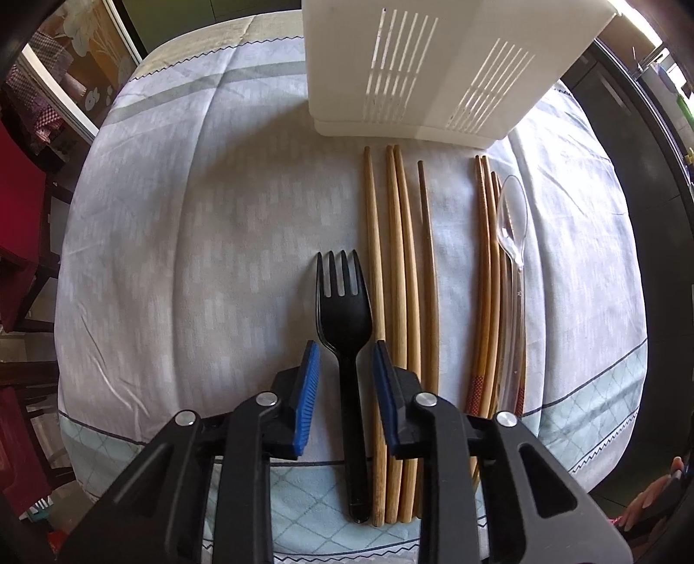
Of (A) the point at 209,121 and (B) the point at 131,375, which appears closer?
(B) the point at 131,375

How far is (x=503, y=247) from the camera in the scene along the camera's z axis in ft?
0.486

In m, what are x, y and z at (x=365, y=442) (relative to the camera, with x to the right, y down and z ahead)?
(0.012, 0.087, 0.128)

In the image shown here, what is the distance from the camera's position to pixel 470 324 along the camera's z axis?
5.58 inches

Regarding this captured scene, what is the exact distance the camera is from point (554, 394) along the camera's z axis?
0.452 feet

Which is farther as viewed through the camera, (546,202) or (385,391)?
(546,202)

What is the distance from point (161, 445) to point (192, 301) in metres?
0.096

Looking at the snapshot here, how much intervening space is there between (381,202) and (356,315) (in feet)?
0.218

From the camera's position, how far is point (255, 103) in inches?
6.16

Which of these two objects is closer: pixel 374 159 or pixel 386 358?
pixel 386 358

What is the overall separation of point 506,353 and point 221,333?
167 mm

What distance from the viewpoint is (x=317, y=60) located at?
0.091m

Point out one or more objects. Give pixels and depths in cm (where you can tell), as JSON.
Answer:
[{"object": "black plastic fork", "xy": [345, 313], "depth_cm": 13.5}, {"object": "clear plastic spoon", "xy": [514, 226]}, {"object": "white slotted utensil holder", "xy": [417, 70], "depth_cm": 9.5}]

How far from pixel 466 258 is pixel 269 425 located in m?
0.136

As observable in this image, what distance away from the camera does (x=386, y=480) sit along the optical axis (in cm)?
12.4

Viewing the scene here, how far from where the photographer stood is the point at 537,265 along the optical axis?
15.1cm

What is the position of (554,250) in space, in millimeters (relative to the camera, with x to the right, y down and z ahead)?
(158, -25, 154)

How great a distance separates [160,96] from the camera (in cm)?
15.6
